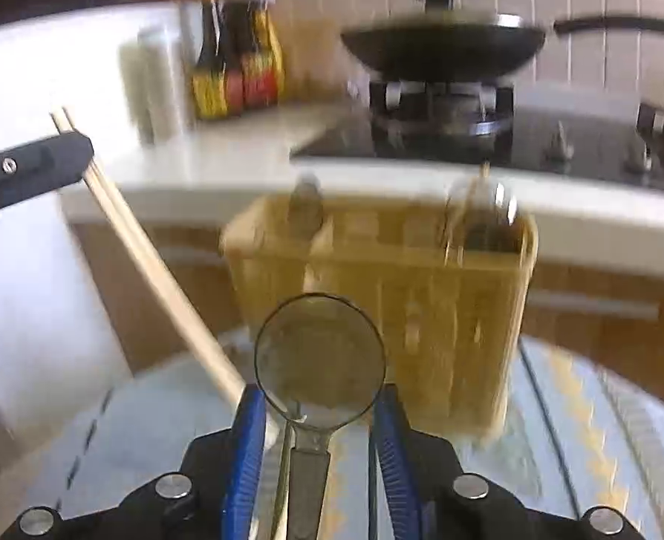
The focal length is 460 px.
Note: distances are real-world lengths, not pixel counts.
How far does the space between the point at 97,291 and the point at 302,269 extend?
55.3 cm

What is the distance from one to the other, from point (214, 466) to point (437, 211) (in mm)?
236

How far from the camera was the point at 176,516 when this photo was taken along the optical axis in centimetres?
6.9

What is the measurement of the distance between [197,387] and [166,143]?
48.6 centimetres

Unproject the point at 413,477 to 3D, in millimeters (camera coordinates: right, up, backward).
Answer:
(16, -41, -84)

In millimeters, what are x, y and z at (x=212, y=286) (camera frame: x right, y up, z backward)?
(-151, -20, -566)

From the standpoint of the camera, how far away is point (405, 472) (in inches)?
3.42

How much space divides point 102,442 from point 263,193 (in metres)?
0.282

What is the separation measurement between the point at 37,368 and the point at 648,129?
98.1 cm

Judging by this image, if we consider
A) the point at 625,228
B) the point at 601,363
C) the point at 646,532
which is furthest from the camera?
the point at 601,363

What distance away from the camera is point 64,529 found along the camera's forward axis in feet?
0.201

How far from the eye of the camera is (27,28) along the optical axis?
467 millimetres

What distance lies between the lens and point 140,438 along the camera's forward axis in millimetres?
327

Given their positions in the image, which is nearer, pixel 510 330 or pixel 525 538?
pixel 525 538

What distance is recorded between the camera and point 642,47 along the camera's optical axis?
26.81 inches

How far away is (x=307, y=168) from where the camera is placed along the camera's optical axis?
499 mm

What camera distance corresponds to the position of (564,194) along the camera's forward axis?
1.282 feet

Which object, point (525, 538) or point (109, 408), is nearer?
point (525, 538)

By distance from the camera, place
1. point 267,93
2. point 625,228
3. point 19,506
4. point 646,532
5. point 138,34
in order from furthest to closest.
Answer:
point 267,93 → point 138,34 → point 625,228 → point 19,506 → point 646,532

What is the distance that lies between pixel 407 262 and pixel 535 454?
0.171 metres

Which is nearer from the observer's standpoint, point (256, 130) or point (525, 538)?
point (525, 538)

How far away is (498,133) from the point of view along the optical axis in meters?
0.585

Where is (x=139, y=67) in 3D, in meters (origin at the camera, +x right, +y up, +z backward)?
(-0.332, 0.356, -0.691)
